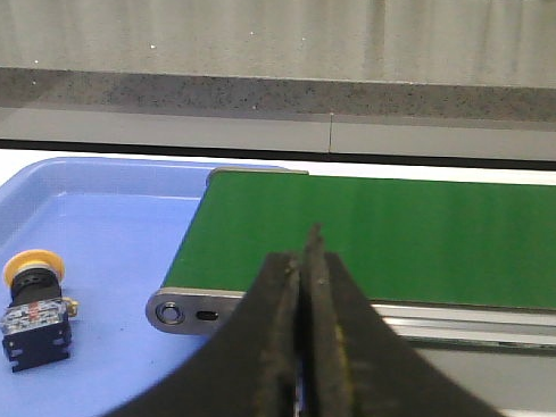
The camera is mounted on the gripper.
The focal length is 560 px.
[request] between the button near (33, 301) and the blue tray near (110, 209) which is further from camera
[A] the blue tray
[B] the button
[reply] A
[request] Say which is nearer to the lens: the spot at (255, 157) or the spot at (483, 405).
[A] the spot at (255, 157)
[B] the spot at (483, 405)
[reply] B
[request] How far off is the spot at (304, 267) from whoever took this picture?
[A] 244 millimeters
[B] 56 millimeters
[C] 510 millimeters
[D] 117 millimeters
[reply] D
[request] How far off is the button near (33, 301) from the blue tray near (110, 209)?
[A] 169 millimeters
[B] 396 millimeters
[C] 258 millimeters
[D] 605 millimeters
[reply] A
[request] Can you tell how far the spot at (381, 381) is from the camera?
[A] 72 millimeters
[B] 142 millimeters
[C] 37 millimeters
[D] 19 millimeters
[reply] A
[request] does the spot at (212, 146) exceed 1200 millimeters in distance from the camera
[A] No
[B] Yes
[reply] A
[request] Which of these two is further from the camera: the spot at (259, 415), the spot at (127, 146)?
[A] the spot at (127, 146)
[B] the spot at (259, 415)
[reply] A
